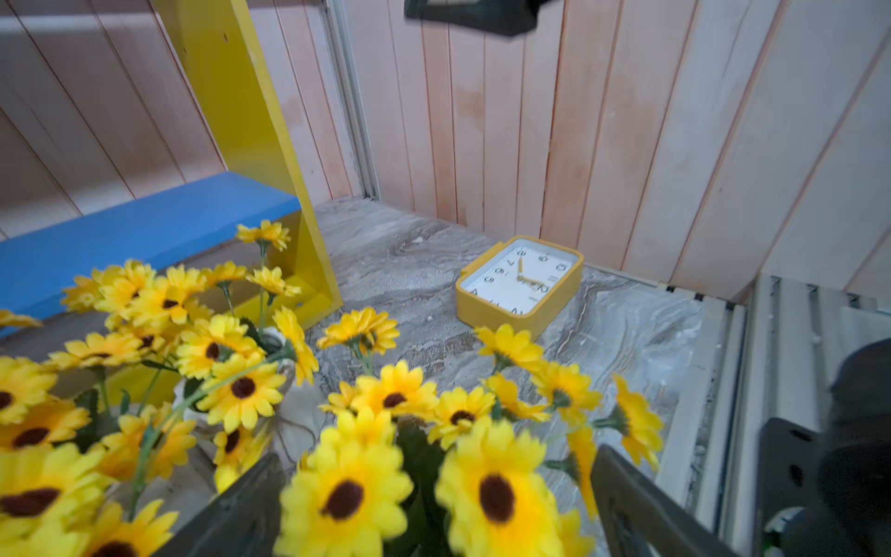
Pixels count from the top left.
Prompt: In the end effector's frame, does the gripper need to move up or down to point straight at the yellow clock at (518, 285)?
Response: Shift down.

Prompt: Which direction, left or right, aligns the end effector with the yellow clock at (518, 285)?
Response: right

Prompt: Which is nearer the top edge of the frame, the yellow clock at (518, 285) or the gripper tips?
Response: The yellow clock at (518, 285) is nearer the top of the frame than the gripper tips.

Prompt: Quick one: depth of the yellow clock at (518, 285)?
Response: Maybe 0.358 m.

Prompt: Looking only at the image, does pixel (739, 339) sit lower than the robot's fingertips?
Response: No.

